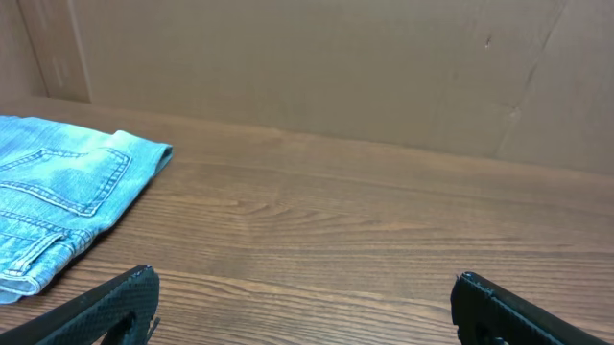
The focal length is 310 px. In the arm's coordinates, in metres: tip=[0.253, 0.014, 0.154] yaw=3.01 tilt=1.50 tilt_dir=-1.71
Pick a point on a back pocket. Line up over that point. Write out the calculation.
Back pocket: pixel (71, 178)
Spot straight below the gripper: below the picture
Gap right in the picture ≈ -0.245 m
Gap up in the picture ≈ 0.226 m
Picture right, in the arm's axes = (cos(yaw), sin(yaw)) = (cos(3.01), sin(3.01)) = (-0.991, 0.131)
Picture up, in the arm's axes = (-sin(yaw), cos(yaw)) = (-0.131, -0.991)
Move = gap right · picture right + gap up · picture up = -0.245 · (-0.991, 0.131) + 0.226 · (-0.131, -0.991) = (0.213, -0.256) m
New position = tip + move = (0.253, 0.014) + (0.213, -0.256) = (0.466, -0.242) m
Distance to move = √(0.213² + (-0.256)²) = 0.333 m
Lined up to begin with (within 0.02 m)? 0.333 ≥ 0.02, so no
